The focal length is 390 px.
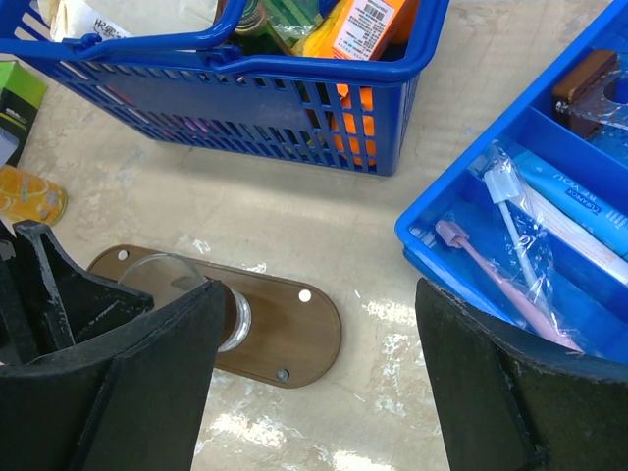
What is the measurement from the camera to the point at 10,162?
0.547 m

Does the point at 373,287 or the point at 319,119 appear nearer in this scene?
the point at 319,119

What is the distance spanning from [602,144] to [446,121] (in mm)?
148

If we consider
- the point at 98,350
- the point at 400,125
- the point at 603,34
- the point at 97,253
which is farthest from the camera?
the point at 97,253

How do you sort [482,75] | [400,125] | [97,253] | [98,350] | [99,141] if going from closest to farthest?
1. [98,350]
2. [400,125]
3. [482,75]
4. [97,253]
5. [99,141]

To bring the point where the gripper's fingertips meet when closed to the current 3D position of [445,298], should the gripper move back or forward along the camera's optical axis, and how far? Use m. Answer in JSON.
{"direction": "back", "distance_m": 0.032}

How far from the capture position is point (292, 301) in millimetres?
379

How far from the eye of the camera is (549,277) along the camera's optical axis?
320 mm

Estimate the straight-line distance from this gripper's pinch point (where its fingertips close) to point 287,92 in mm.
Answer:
190

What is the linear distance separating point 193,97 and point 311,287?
0.670 ft

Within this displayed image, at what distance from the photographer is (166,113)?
39.5 centimetres

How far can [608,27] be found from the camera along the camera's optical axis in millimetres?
339

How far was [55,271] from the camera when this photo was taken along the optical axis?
0.235m

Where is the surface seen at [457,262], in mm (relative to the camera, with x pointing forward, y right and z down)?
(371, 131, 20)

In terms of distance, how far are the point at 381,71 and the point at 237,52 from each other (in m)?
0.098

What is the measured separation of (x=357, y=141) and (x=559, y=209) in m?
0.195

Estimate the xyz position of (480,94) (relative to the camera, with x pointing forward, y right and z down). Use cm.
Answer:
(42.6, 17.6, -16.3)

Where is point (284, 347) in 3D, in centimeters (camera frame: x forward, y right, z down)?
(36.9, -3.6, 10.1)

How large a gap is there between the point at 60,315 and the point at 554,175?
0.410 meters

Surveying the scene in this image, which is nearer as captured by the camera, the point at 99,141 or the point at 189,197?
the point at 189,197

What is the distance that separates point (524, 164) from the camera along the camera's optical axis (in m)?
0.368

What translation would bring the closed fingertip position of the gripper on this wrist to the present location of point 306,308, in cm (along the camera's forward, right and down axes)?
(22.4, -1.3, 4.7)

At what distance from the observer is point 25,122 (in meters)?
0.557

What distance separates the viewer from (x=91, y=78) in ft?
1.159

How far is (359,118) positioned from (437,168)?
148mm

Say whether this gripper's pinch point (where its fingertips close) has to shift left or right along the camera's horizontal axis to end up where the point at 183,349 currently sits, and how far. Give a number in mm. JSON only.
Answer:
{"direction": "left", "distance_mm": 36}

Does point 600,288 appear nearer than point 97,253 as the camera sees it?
Yes
